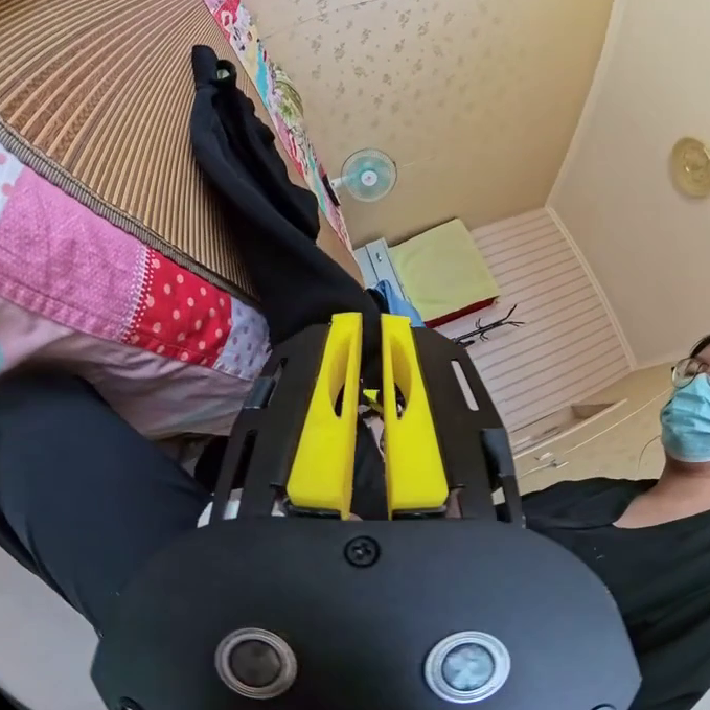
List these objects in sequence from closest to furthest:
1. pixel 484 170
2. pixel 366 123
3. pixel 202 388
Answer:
pixel 202 388, pixel 366 123, pixel 484 170

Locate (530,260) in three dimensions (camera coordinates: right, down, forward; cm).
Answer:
(203.1, -105.3, 289.6)

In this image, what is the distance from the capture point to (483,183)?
2397 millimetres

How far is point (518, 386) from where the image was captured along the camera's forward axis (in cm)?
276.4

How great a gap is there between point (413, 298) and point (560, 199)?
7.368 ft

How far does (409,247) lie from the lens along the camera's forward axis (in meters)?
2.861

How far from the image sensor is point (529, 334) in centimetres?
280.4

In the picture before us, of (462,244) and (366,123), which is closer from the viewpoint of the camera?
(366,123)

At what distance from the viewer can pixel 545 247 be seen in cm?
287.6

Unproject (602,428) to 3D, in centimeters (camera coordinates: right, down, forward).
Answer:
(163.8, 54.5, 151.0)

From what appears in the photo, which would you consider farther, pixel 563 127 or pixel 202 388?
pixel 563 127

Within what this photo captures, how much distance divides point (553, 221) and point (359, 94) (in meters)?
2.891

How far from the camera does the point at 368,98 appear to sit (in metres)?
1.430

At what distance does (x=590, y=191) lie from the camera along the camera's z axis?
210.4 cm

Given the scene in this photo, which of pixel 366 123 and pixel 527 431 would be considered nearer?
pixel 366 123

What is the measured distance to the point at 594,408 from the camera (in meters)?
2.198

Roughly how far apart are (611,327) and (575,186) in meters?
1.684

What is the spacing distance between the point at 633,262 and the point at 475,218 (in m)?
1.820

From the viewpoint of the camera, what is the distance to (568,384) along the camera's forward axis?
2670mm

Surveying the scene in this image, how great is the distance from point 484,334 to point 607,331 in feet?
5.209

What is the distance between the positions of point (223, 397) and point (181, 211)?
0.796 feet

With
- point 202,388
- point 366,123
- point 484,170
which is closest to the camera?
point 202,388

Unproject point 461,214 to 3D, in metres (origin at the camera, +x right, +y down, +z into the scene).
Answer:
(1.150, -1.505, 2.809)
